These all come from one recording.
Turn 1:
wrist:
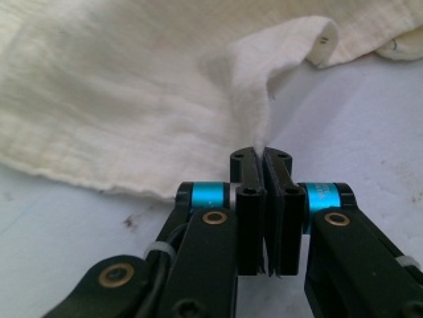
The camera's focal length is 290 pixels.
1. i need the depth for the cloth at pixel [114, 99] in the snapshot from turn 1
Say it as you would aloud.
Thirteen centimetres.
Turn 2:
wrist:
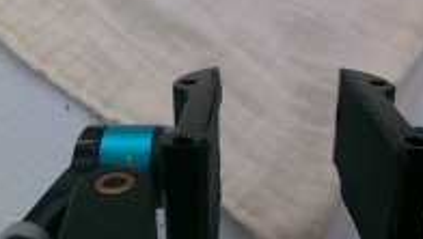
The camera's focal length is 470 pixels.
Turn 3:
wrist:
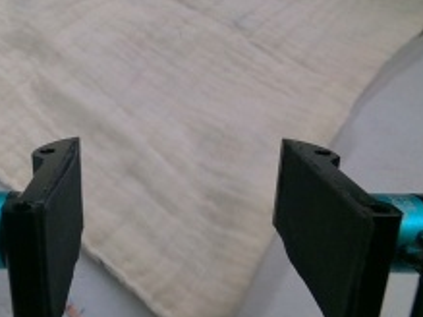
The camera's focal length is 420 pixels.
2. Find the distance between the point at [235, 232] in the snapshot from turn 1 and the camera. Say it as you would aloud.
Seven centimetres.
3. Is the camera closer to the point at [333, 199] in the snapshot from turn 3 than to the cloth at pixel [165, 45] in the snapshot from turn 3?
Yes.
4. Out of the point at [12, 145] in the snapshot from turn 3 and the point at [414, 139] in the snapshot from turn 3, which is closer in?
The point at [12, 145] in the snapshot from turn 3.
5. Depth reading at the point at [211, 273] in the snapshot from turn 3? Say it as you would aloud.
Fifteen centimetres.
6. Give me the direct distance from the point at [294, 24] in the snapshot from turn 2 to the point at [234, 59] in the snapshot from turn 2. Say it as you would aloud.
Three centimetres.
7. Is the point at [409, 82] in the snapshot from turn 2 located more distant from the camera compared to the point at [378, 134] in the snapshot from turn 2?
Yes.
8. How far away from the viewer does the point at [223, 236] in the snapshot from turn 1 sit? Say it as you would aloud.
Six centimetres.
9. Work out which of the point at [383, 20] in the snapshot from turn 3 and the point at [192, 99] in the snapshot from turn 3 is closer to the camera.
The point at [192, 99] in the snapshot from turn 3.
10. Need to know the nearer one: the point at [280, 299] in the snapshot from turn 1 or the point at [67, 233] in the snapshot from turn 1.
The point at [280, 299] in the snapshot from turn 1.
